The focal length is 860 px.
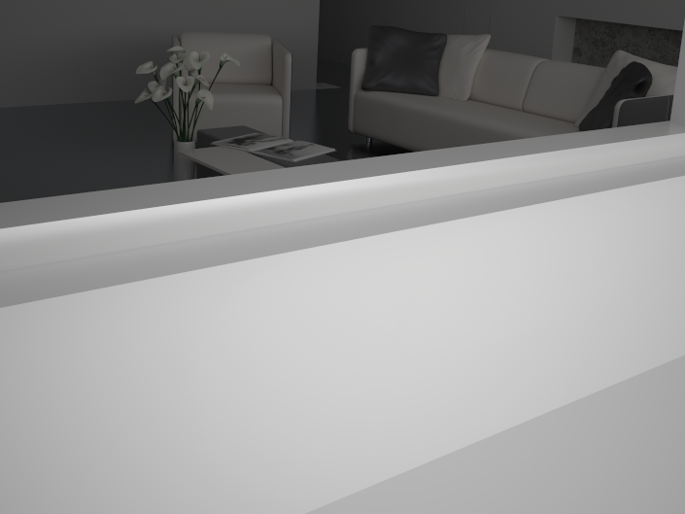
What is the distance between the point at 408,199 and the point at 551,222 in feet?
2.97

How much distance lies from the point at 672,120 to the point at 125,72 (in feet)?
18.6

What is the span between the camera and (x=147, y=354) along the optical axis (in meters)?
1.75

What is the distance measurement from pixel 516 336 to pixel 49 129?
447 cm

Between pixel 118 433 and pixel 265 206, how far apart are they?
25.2 inches

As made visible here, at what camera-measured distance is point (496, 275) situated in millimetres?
2305

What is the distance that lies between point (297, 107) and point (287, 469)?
5.48 m

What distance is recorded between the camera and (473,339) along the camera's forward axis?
7.64 ft

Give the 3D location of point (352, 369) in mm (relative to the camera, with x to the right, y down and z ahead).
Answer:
(24, 268, 2094)

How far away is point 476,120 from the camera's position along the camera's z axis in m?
5.10

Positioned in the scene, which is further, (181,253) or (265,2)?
(265,2)

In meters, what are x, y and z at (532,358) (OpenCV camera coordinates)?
(0.55, 0.29, 2.51)

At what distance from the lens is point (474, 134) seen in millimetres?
5112

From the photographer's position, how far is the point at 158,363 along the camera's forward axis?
1.77m

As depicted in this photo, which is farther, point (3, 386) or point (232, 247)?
point (3, 386)

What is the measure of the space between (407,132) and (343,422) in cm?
369

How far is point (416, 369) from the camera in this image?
223cm

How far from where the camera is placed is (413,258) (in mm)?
2102

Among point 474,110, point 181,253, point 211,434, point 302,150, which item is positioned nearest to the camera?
point 181,253

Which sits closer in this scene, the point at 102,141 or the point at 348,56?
the point at 102,141

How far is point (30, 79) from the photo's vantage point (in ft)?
21.8

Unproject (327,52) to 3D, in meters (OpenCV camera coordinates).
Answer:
(-0.18, -2.51, 10.36)

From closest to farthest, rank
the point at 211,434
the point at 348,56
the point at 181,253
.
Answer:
the point at 181,253, the point at 211,434, the point at 348,56
